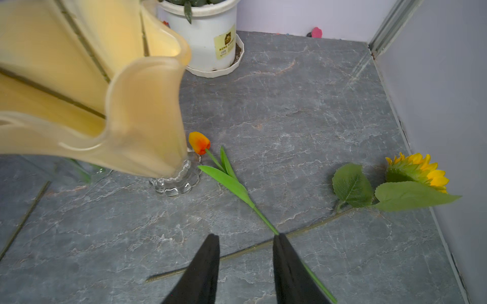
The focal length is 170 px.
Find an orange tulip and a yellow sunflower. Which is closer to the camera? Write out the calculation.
Orange tulip: pixel (199, 143), depth ≈ 30.4 cm
Yellow sunflower: pixel (418, 168), depth ≈ 26.9 cm
Compare the depths: 26.9 < 30.4
Closer: yellow sunflower
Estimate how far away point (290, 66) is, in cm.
44.3
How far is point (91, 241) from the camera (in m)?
0.26
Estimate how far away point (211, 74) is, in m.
0.40
